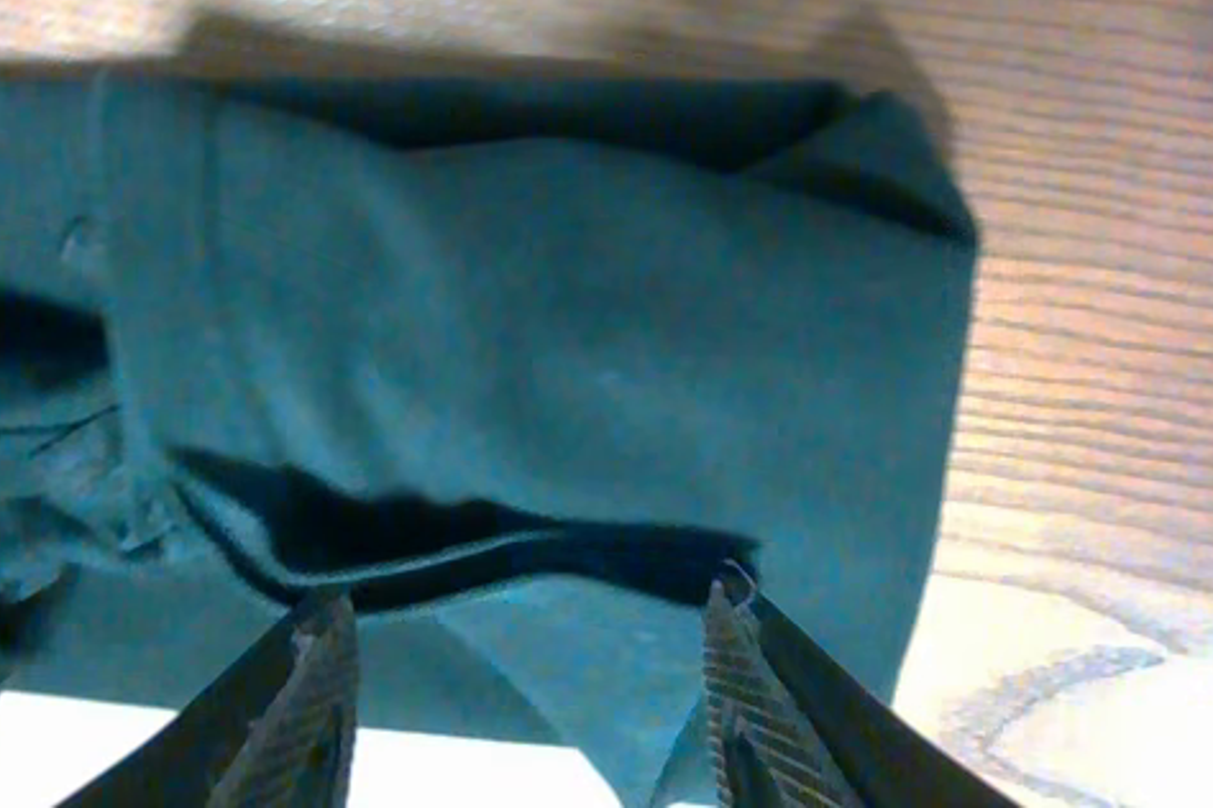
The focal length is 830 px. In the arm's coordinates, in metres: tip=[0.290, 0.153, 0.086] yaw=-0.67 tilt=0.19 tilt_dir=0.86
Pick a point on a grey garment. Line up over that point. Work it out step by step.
Grey garment: at (551, 320)
Where the gripper would land: (523, 456)
Offset right in the picture ≈ 0.004 m
Offset up in the picture ≈ 0.025 m
Picture right, in the arm's axes = (cos(yaw), sin(yaw)) = (cos(-0.67), sin(-0.67)) = (0.784, -0.621)
Picture up, in the arm's axes = (-sin(yaw), cos(yaw)) = (0.621, 0.784)
Move = offset right × picture right + offset up × picture up = 0.004 × (0.784, -0.621) + 0.025 × (0.621, 0.784) = (0.019, 0.017) m
Target = tip + move = (0.290, 0.153) + (0.019, 0.017) = (0.309, 0.170) m
Distance to move = √(0.019² + 0.017²) = 0.025 m
Lined up before the move (within 0.02 m)? 0.025 ≥ 0.02, so no
